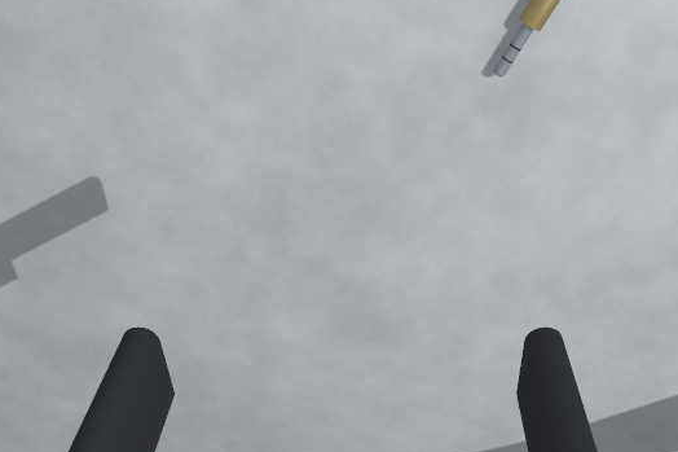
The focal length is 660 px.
TCP advance needed to reach the plug: 22.9 cm
pixel (269, 402) forward separation from the jaw tips along the gripper's axis: 24.9 cm
side offset from the fingertips to the plug: 8.2 cm to the right
remaining stroke from the fingertips to pixel (475, 328): 24.2 cm
